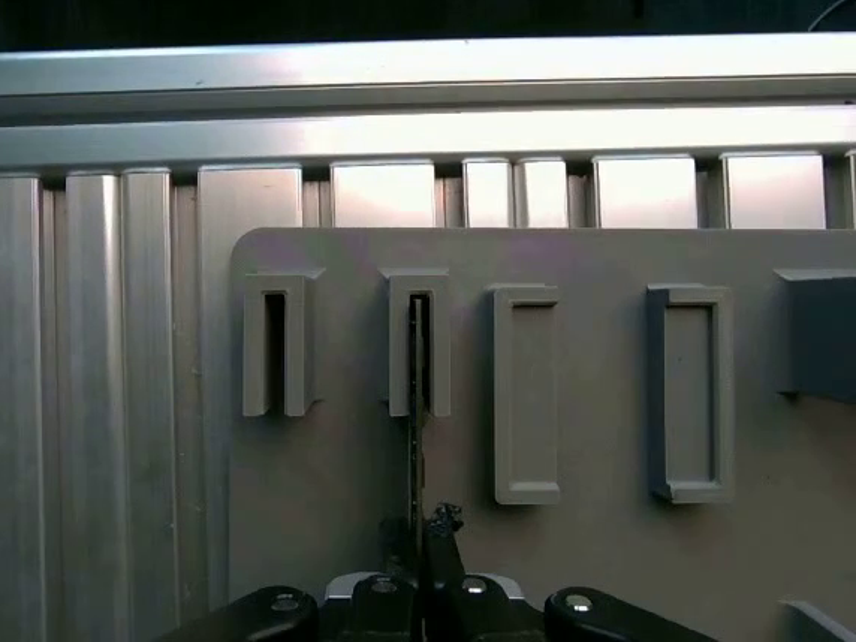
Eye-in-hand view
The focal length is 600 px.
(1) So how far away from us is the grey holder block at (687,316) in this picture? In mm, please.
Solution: 162 mm
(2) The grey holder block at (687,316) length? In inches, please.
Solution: 2.3 in
